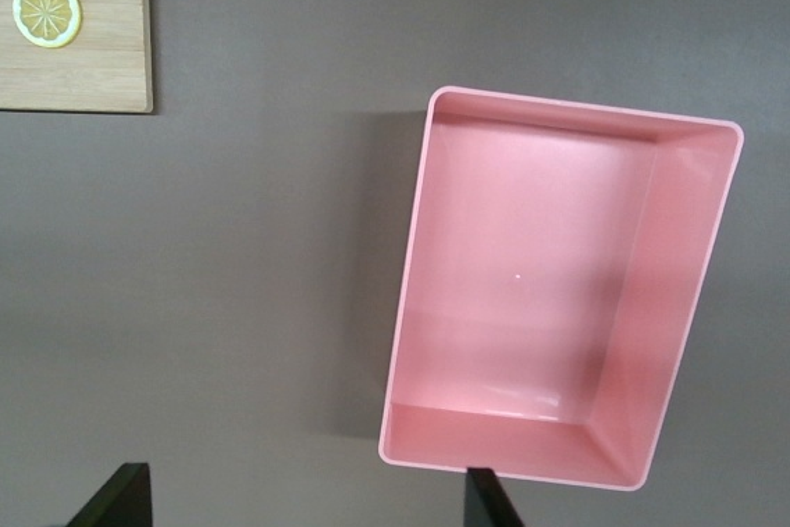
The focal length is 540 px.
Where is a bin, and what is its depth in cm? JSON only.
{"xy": [554, 320], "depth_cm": 55.2}
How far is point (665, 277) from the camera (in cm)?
47.8
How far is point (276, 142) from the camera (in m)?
0.513
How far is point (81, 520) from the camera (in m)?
0.118
